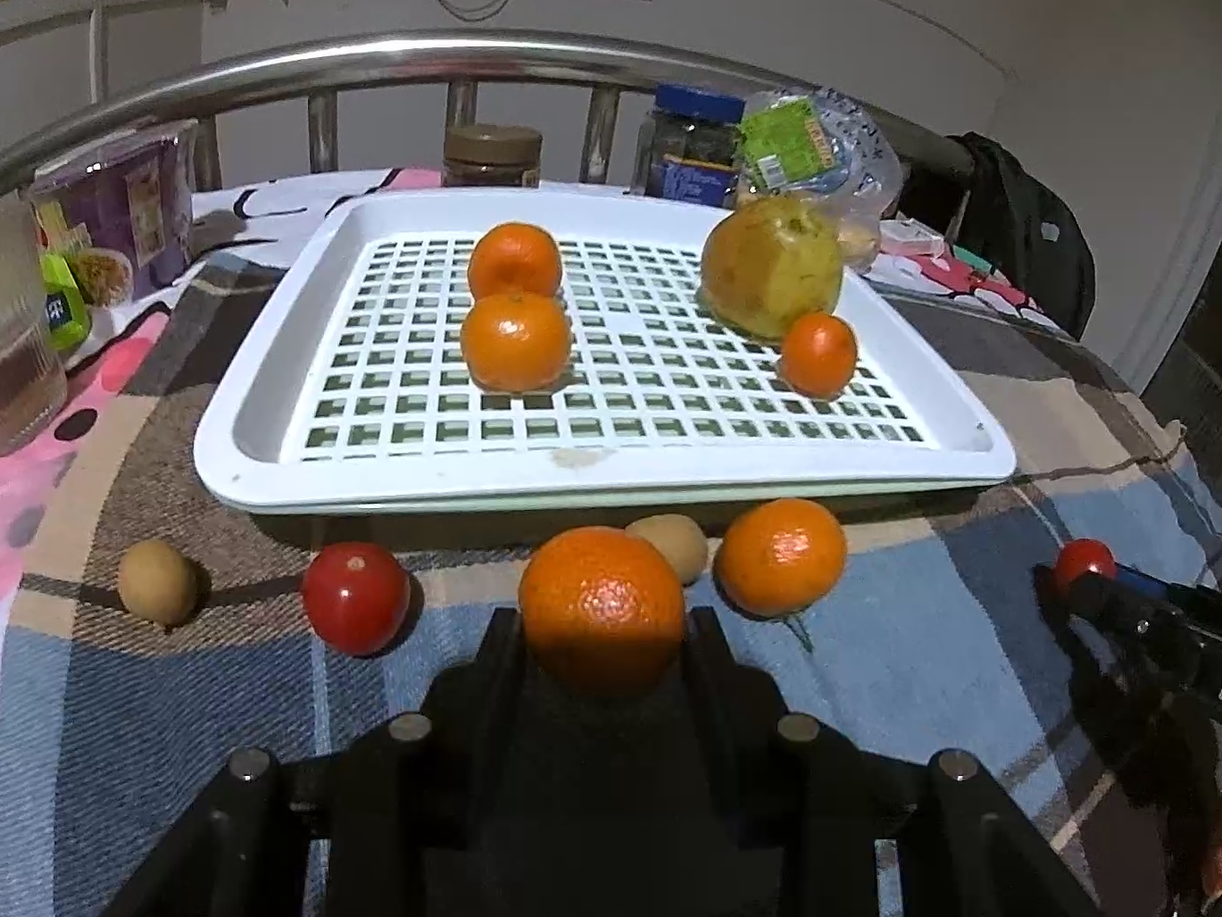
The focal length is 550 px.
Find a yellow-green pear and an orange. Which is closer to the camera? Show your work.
Yellow-green pear: pixel (773, 276), depth ≈ 22.5 cm
Orange: pixel (780, 555), depth ≈ 14.3 cm
Compare the depths: 14.3 < 22.5
Answer: orange
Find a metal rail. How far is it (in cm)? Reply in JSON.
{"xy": [343, 64], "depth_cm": 36.1}
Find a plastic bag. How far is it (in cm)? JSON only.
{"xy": [825, 154], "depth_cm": 35.0}
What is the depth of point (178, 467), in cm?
15.7
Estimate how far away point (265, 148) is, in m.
1.11
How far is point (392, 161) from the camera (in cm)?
127.4
